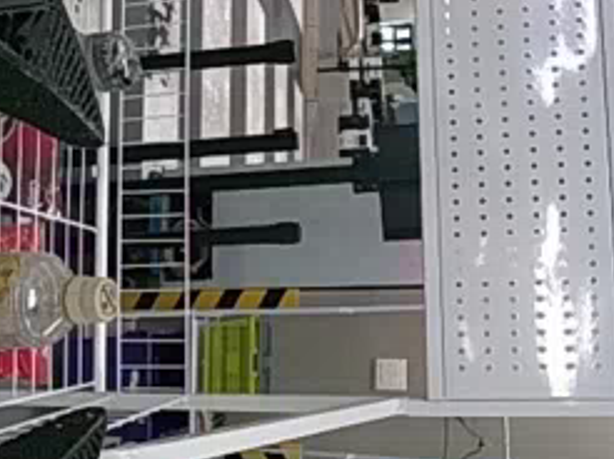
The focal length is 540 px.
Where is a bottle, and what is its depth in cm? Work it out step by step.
Pixel: (6, 300)
Edges: (11, 253), (11, 347)
Size in pixels = 347 - 253 = 94 px
Actual size ≈ 6.0 cm
Distance from the camera = focal length * actual size / size in pixels = 540 * 6.0 / 94 = 34.5 cm
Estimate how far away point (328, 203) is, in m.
2.21
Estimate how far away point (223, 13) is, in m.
3.77
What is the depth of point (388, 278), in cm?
218.4
